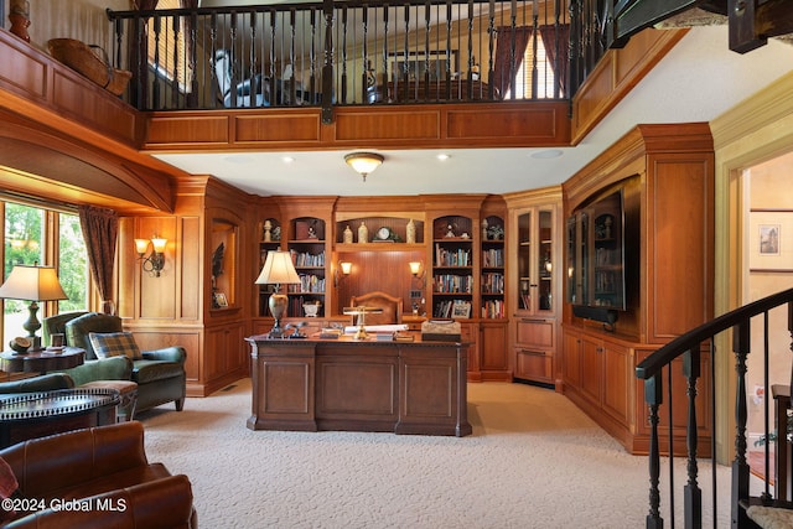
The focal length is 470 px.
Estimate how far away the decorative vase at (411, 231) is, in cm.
677.3
